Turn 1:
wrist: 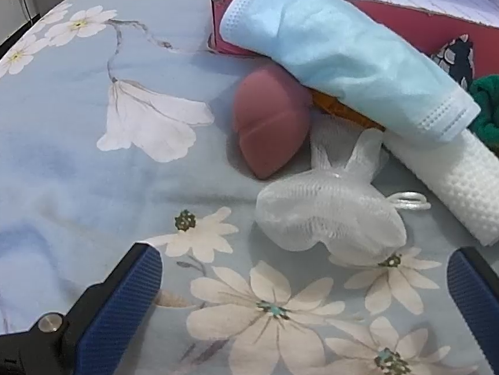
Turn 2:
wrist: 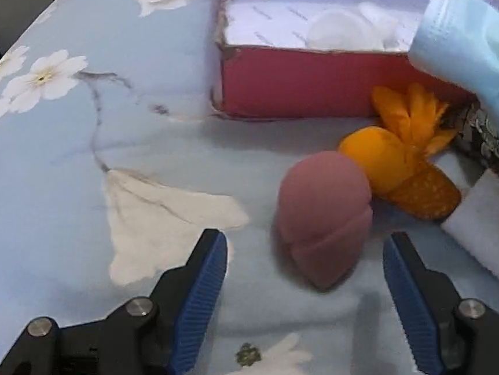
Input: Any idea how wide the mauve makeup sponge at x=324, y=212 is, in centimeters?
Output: In reality, the mauve makeup sponge at x=324, y=212 is 3.6 centimetres wide.
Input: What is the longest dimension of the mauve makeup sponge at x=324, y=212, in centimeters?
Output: The overall length of the mauve makeup sponge at x=324, y=212 works out to 5.4 centimetres.
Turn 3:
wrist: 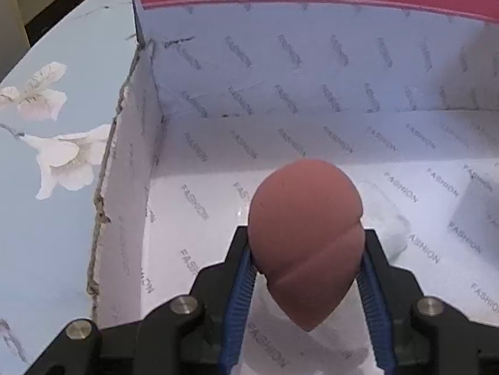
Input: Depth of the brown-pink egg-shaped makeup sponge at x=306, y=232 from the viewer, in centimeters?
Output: The camera is separated from the brown-pink egg-shaped makeup sponge at x=306, y=232 by 9.6 centimetres.
